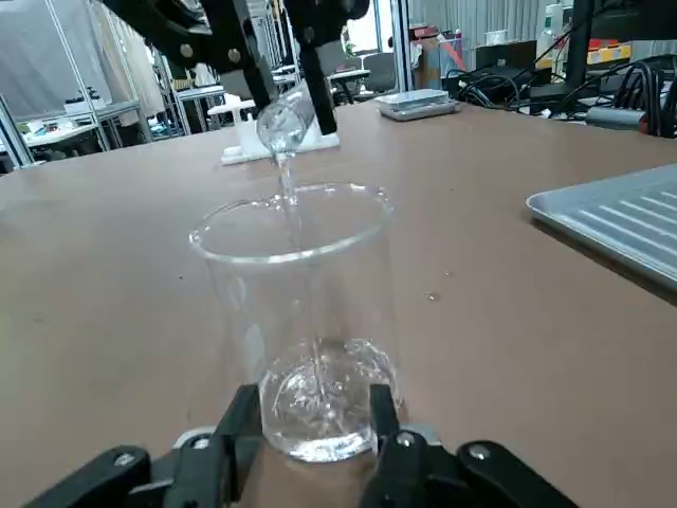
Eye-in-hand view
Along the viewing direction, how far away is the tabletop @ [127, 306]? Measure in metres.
Estimated at 0.320 metres.
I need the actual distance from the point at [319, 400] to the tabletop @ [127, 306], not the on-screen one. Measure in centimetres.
Estimated: 21.5 centimetres.
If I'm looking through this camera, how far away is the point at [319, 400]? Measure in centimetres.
The depth is 17.6 centimetres.
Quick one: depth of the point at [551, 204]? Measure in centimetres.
About 35.4 centimetres.
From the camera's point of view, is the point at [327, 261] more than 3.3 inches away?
yes
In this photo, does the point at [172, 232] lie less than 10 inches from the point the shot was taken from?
no
